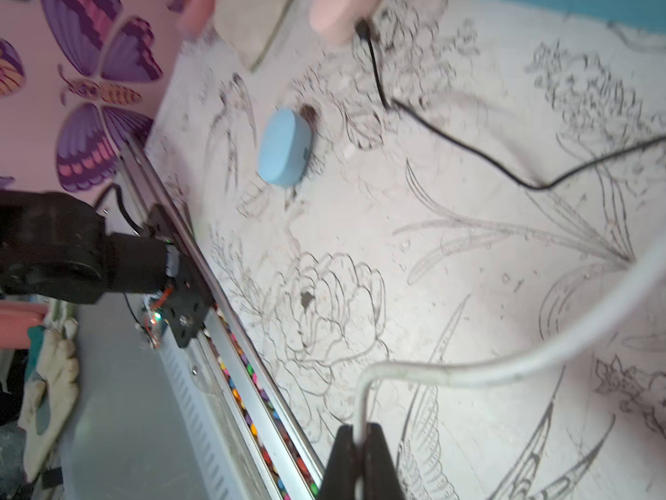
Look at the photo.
<question>need width of the light blue oval case at (286, 144)
Tell me briefly.</question>
<answer>Somewhere near 0.043 m.</answer>
<question>From where this photo was taken, how far away is the light blue oval case at (286, 144)? Tell me briefly.</question>
<answer>Estimated at 0.252 m.</answer>
